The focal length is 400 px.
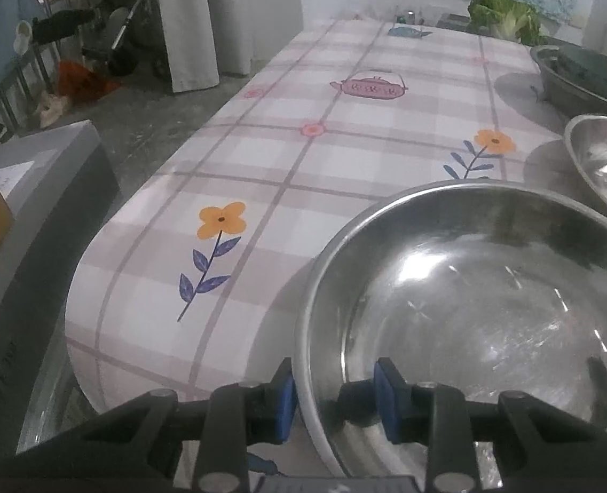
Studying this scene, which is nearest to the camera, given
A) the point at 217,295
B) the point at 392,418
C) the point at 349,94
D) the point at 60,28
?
the point at 392,418

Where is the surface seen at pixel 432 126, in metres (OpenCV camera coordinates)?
(0.107, -0.104, 0.315)

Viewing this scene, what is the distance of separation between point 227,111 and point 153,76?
1791 millimetres

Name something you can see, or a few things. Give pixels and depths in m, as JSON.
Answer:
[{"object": "large steel bowl", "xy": [494, 305], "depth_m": 0.180}, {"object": "tabletop", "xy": [280, 135], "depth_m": 0.318}]

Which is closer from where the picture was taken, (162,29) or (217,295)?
(217,295)

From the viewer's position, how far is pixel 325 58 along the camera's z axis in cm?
44.3

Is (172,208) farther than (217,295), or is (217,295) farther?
(172,208)

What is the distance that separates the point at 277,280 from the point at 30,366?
470mm

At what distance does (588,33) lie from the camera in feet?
4.905

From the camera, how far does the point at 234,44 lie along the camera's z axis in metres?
1.548

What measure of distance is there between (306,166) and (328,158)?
1.8 centimetres

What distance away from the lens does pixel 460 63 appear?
0.424 metres

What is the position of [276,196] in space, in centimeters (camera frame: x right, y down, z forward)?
(-1.8, -3.3, 26.1)

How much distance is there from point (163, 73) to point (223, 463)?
197.5 cm

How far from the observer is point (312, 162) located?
11.29 inches

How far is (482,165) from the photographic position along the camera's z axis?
27.3 centimetres

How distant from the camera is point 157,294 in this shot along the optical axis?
212 millimetres

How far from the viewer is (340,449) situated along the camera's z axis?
12.6 centimetres
